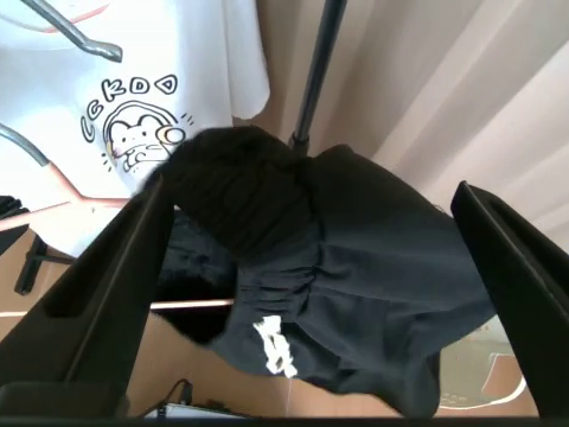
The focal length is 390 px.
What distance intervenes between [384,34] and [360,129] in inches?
9.84

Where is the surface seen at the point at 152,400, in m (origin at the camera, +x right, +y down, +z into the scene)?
(-0.392, 0.553, 1.136)

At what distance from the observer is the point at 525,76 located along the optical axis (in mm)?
625

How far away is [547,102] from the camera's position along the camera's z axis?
26.72 inches

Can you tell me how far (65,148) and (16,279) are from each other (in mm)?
931

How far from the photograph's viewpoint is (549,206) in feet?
3.44

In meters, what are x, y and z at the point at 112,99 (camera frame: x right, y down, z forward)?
(-0.245, -0.162, 0.545)

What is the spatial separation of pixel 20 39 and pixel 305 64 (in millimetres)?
420

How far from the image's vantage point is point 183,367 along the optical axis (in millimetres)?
1181

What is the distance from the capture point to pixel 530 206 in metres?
1.06

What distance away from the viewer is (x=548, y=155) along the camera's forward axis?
2.730 feet

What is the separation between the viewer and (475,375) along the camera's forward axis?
3.322 feet

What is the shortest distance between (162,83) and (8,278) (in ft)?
3.41

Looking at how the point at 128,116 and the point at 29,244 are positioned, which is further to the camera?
the point at 29,244

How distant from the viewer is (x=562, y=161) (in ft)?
2.78

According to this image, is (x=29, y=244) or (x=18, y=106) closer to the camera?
(x=18, y=106)

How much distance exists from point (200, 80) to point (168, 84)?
5.7 cm

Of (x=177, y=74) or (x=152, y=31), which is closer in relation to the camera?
(x=152, y=31)

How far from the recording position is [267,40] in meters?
0.64

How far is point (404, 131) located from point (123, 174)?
0.58 metres

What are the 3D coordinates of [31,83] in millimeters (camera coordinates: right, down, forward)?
(-284, -146, 429)

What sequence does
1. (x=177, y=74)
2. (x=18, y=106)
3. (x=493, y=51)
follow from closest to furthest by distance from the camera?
(x=18, y=106)
(x=177, y=74)
(x=493, y=51)

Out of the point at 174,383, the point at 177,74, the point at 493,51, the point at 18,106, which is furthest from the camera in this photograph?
the point at 174,383
